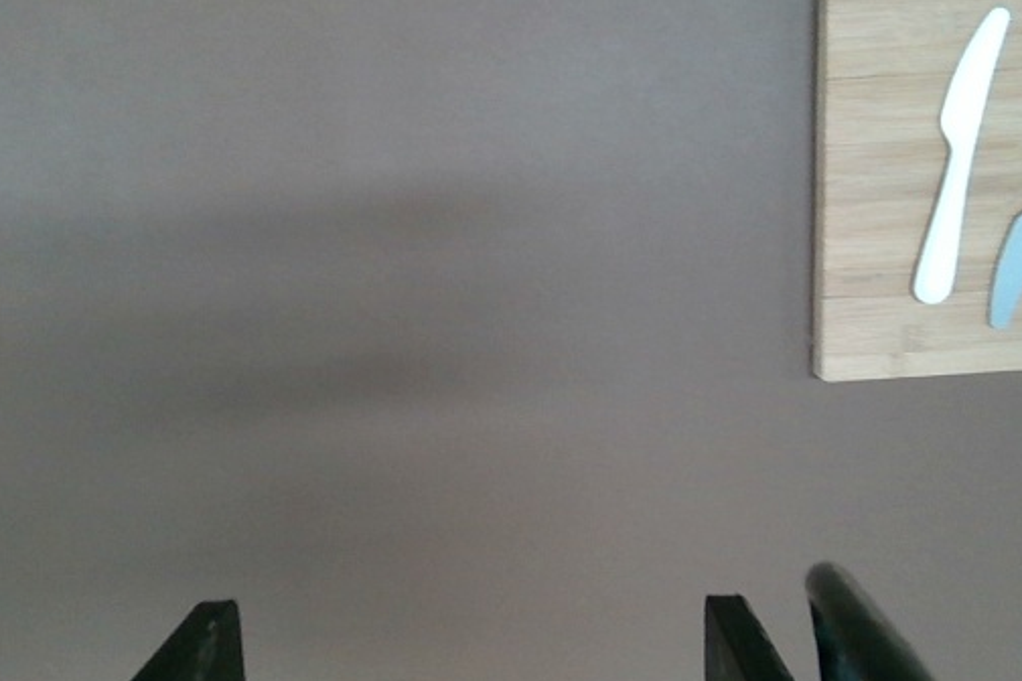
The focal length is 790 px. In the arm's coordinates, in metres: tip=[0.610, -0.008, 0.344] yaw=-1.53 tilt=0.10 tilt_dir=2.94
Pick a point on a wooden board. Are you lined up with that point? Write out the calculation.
Wooden board: at (891, 37)
Going straight down, the gripper lands at: (514, 302)
Gap right in the image ≈ 0.223 m
Gap up in the image ≈ 0.157 m
Image right, in the arm's axes = (cos(yaw), sin(yaw)) = (cos(-1.53), sin(-1.53)) = (0.041, -0.999)
Image up, in the arm's axes = (-sin(yaw), cos(yaw)) = (0.999, 0.041)
Move = gap right × image right + gap up × image up = 0.223 × (0.041, -0.999) + 0.157 × (0.999, 0.041) = (0.166, -0.216) m
Target = tip + move = (0.610, -0.008) + (0.166, -0.216) = (0.776, -0.224) m
Distance to move = √(0.166² + (-0.216)²) = 0.272 m
Lined up (within 0.02 m)? 0.272 ≥ 0.02, so no
